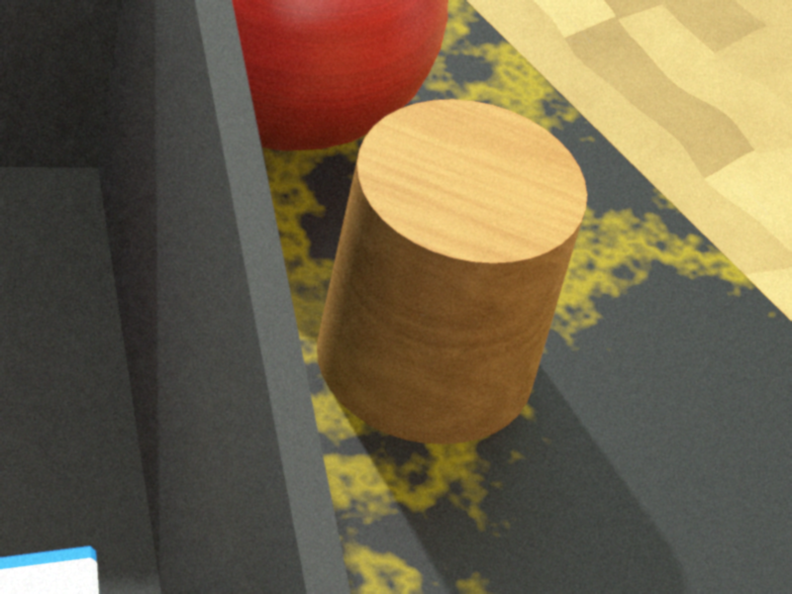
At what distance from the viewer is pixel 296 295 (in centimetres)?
74.2

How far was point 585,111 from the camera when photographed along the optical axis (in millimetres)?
1825

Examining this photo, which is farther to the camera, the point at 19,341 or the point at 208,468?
the point at 19,341

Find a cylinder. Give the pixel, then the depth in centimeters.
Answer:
(448, 269), 67.6 centimeters

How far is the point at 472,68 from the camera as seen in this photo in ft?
2.658

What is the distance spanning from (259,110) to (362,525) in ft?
0.352

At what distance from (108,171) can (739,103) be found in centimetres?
115.0

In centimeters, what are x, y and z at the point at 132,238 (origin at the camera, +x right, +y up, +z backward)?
(-6.0, 1.3, -70.5)

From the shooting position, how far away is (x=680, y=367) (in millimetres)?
747

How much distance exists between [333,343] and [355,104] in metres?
0.063

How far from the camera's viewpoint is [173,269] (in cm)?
65.1

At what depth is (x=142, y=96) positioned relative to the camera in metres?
0.690

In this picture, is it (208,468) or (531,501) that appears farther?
(531,501)

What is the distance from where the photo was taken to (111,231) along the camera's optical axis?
735 millimetres

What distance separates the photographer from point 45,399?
70.2 cm

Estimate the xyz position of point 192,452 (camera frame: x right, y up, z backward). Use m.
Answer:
(-0.041, -0.031, -0.631)

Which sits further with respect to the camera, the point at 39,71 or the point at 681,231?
the point at 681,231

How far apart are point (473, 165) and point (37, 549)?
0.128 m
